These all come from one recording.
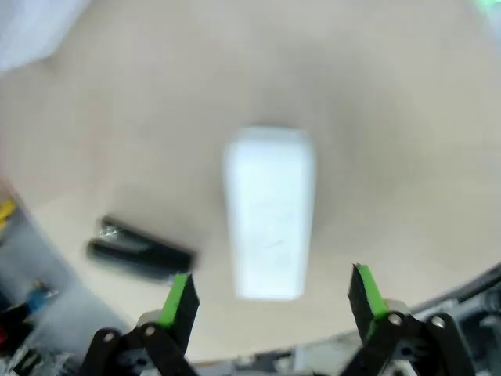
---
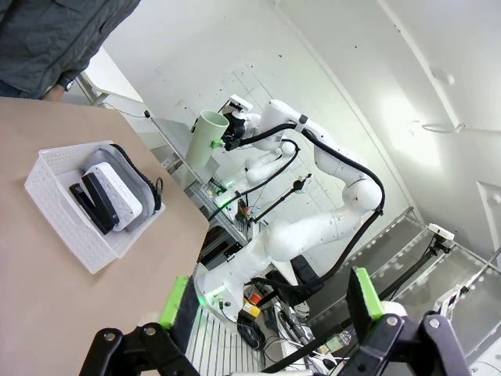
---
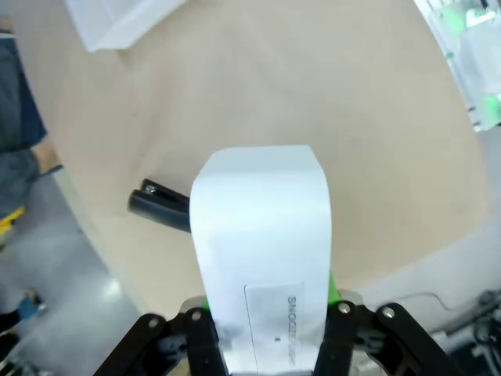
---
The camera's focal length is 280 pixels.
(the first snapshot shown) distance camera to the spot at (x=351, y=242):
267 mm
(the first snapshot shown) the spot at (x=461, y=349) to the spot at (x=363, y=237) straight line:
201 mm
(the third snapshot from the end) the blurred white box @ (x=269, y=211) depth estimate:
180 mm
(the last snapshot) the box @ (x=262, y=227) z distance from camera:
88 mm
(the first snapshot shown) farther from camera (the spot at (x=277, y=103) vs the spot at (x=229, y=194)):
the spot at (x=229, y=194)
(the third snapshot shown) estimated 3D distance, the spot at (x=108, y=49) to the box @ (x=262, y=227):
406 mm
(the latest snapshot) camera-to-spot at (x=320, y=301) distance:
101 mm
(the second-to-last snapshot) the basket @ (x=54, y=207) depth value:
360 mm
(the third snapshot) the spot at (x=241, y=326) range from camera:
106 mm
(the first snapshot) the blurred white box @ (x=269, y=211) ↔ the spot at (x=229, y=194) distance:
88 mm
